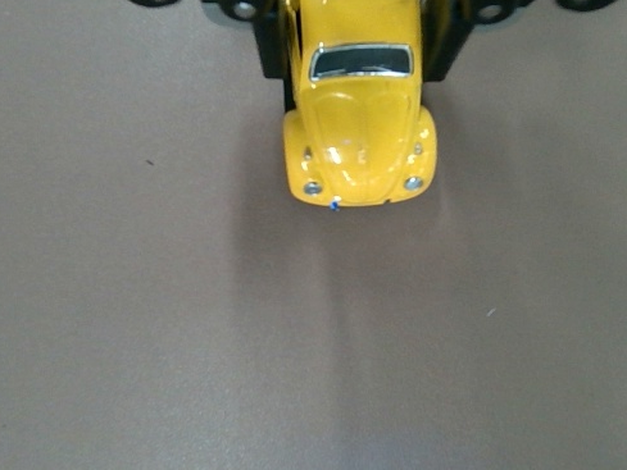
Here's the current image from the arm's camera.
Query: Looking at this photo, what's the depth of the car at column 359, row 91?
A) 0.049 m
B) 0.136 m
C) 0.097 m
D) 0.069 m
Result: B)
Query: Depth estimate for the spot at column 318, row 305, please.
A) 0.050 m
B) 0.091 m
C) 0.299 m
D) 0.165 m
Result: D)
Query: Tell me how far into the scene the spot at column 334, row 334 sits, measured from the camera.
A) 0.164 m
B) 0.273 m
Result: A)
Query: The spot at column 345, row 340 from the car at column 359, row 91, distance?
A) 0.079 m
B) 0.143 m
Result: A)
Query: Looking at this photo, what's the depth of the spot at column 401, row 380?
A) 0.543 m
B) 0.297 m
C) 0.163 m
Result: C)
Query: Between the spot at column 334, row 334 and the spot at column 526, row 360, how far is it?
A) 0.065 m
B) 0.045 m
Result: A)
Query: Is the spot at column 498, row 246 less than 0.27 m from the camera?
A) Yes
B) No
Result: A)
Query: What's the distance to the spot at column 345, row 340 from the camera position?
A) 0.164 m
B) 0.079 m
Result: A)
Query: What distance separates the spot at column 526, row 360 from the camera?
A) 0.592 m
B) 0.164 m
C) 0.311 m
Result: B)
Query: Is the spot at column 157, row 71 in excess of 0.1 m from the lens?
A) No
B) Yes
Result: B)
